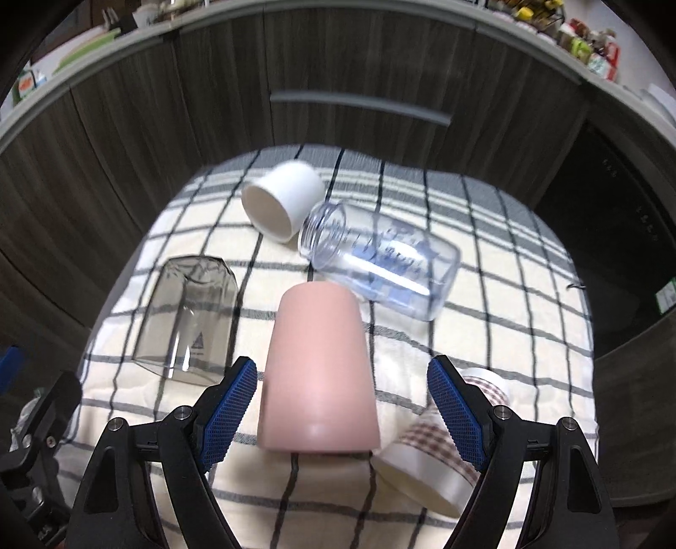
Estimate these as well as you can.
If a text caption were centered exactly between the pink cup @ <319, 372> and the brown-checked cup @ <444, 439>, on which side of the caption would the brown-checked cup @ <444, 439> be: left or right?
right

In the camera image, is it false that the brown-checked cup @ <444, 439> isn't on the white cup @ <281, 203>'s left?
no

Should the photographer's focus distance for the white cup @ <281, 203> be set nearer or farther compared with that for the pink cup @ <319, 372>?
farther

